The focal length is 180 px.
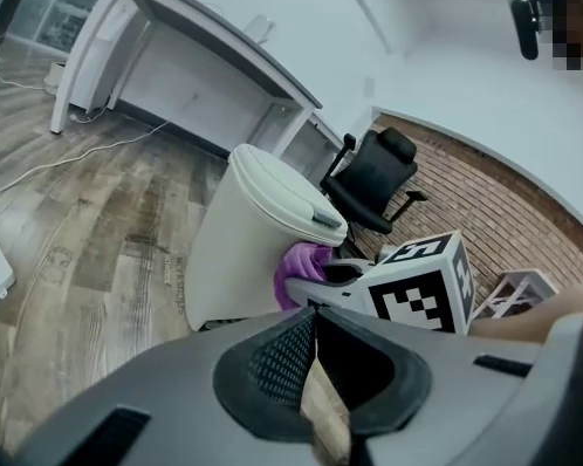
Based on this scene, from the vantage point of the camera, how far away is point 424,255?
0.327ft

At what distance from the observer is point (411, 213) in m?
1.273

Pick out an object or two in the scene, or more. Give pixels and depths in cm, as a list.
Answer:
- bin (246,244): 25.8 cm

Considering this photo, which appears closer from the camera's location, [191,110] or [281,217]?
[281,217]

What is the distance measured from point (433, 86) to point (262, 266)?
2.229 metres

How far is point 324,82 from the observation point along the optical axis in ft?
4.452

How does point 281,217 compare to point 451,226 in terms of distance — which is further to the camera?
point 451,226

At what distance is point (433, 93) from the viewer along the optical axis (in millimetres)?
1087

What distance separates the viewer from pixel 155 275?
1.369ft

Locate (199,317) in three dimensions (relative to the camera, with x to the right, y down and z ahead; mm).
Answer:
(-203, 185, 355)

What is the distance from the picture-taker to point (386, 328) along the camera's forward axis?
2.84 inches

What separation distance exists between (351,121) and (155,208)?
6.503ft

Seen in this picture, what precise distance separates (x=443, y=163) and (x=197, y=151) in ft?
6.766

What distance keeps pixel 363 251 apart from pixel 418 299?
1558mm

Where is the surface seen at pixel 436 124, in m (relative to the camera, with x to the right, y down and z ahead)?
(1.232, -0.941, 1.076)

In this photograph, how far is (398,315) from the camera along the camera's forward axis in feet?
0.337

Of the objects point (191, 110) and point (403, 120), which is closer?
point (191, 110)

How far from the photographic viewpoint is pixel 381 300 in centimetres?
10.9
